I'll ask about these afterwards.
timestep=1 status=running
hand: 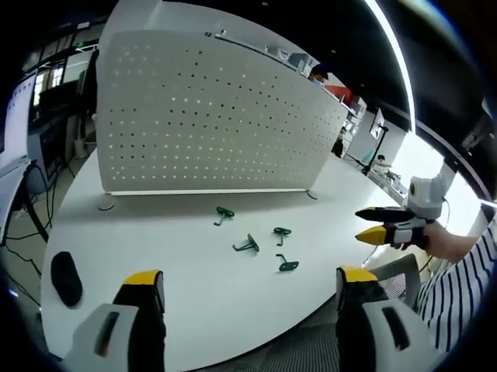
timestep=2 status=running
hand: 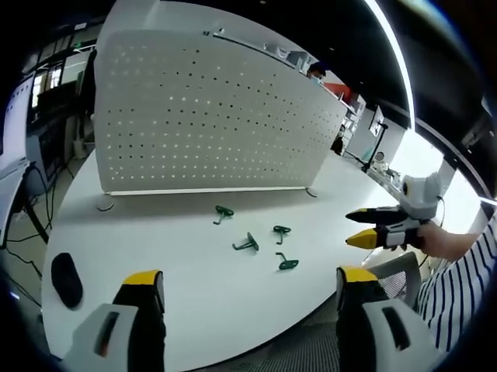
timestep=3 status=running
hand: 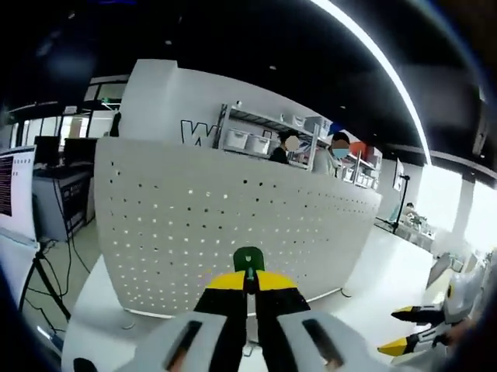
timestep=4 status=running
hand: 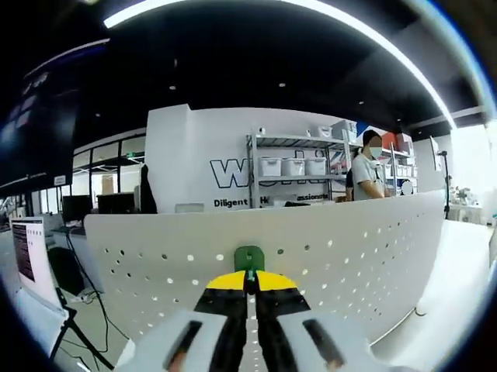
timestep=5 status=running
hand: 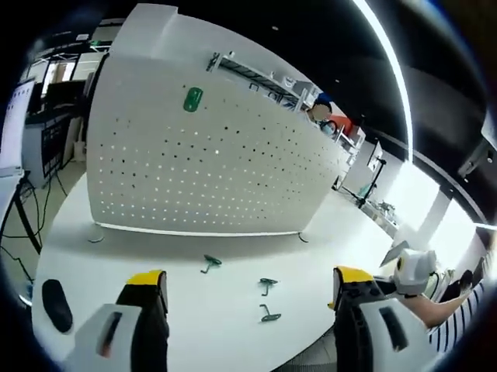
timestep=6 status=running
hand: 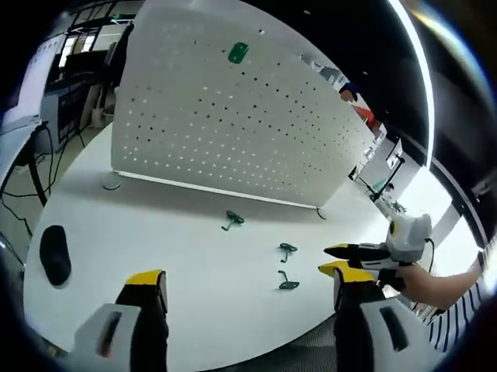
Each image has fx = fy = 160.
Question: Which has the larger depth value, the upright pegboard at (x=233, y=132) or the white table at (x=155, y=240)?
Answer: the upright pegboard

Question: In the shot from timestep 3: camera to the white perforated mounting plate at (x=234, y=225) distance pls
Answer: 259 millimeters

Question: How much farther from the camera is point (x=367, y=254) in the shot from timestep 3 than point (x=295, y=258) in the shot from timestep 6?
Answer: 409 millimeters

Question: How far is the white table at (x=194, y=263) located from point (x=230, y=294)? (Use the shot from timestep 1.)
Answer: 82 millimeters

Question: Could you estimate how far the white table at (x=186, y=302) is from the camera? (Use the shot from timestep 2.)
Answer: 196 millimeters

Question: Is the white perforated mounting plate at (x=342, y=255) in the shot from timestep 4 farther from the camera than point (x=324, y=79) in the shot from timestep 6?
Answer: no

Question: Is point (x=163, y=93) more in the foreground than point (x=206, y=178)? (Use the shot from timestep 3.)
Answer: no

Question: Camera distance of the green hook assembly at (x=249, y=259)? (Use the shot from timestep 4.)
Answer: 122 millimeters

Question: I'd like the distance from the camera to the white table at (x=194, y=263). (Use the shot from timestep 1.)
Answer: 259 millimeters

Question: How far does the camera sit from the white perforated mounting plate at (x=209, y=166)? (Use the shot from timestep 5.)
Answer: 325 millimeters

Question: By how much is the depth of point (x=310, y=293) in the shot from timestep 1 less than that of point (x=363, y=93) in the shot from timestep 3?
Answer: 1672 millimeters

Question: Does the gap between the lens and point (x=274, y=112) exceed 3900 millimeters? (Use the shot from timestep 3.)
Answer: no

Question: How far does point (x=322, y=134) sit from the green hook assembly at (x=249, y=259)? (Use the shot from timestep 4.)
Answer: 2711 millimeters

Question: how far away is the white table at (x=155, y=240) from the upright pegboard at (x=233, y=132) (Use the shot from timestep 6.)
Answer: 256 millimeters

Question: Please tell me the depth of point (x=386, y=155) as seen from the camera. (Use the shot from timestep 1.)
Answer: 3738 millimeters

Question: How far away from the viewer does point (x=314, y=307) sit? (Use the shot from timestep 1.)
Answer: 240 millimeters

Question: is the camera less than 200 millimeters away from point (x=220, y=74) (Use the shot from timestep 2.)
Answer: no

